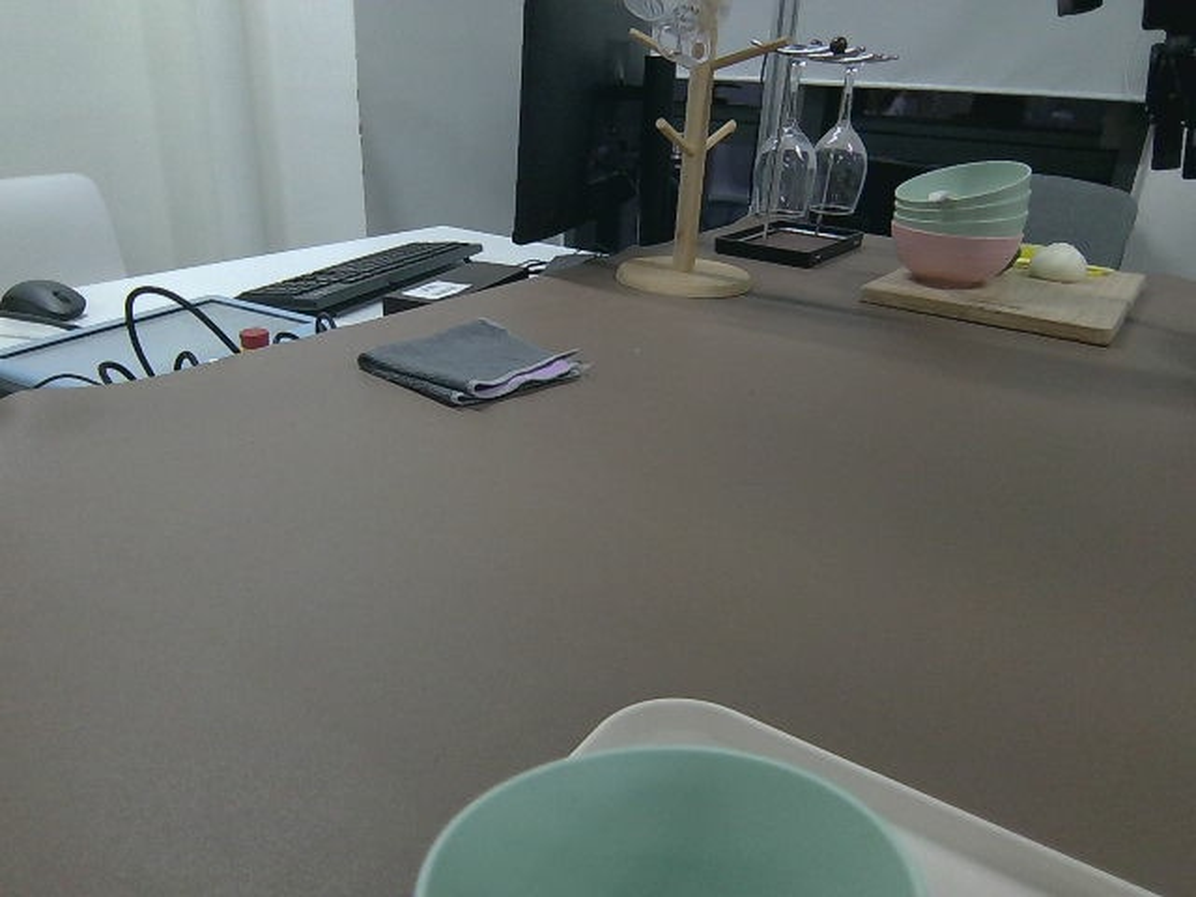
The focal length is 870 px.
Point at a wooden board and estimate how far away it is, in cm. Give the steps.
Location: (1086, 313)
Edge pixels: (875, 304), (1127, 308)
Apparent size = √((1127 − 875)² + (308 − 304)²) = 252 px
Physical size ≈ 24.6 cm
Distance from the camera = focal length × physical size / apparent size = 870 × 24.6 / 252 = 84.9 cm
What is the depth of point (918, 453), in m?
0.549
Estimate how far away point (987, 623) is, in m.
0.376
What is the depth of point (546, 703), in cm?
31.6
